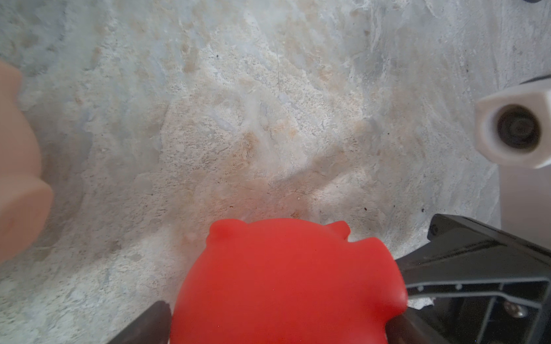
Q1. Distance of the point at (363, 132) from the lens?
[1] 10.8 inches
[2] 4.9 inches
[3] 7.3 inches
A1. 3

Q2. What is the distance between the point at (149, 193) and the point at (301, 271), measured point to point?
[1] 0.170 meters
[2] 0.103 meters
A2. 2

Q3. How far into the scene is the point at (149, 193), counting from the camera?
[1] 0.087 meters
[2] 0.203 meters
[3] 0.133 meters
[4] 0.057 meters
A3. 3

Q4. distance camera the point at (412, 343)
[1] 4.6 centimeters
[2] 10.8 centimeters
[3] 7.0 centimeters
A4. 3

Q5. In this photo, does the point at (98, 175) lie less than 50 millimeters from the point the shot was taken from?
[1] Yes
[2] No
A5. 2

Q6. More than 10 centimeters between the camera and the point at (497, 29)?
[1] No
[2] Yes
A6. 2

